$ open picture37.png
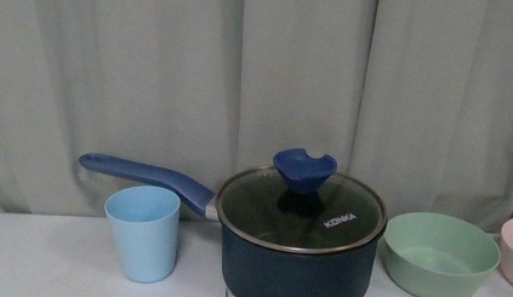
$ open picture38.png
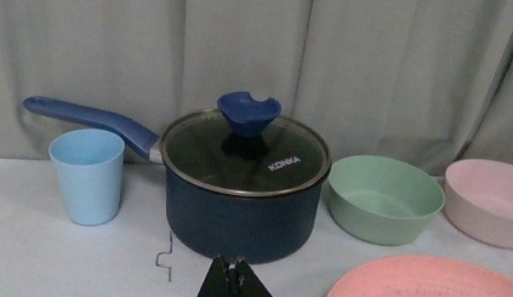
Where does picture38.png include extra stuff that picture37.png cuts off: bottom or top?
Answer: bottom
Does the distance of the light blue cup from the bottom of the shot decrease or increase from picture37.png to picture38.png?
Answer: increase
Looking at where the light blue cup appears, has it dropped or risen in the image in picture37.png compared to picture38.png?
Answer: dropped
